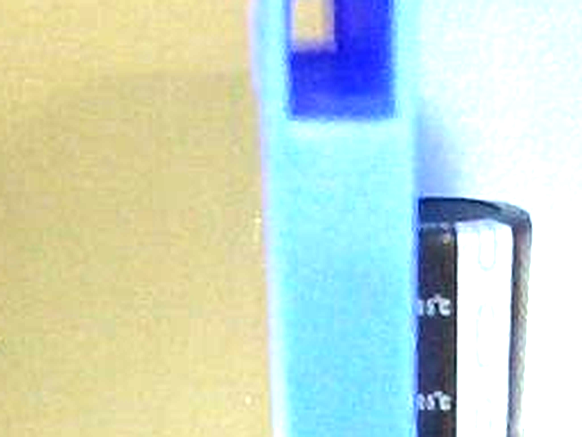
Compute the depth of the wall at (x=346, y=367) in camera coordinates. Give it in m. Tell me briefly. The camera depth at the wall at (x=346, y=367) is 0.080 metres.
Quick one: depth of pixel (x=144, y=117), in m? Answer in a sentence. In this image, the depth of pixel (x=144, y=117) is roughly 0.285 metres.
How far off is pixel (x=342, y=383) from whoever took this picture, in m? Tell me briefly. Measured from the camera, pixel (x=342, y=383) is 0.081 metres away.
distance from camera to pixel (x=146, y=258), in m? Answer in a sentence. From the look of it, pixel (x=146, y=258) is 0.293 metres from the camera.
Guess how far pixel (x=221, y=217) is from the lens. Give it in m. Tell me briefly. Pixel (x=221, y=217) has a depth from the camera of 0.291 metres.
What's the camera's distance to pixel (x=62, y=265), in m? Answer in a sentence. In this image, the depth of pixel (x=62, y=265) is roughly 0.293 metres.
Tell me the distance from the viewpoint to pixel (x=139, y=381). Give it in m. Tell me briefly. The z-distance from the camera to pixel (x=139, y=381) is 0.301 metres.
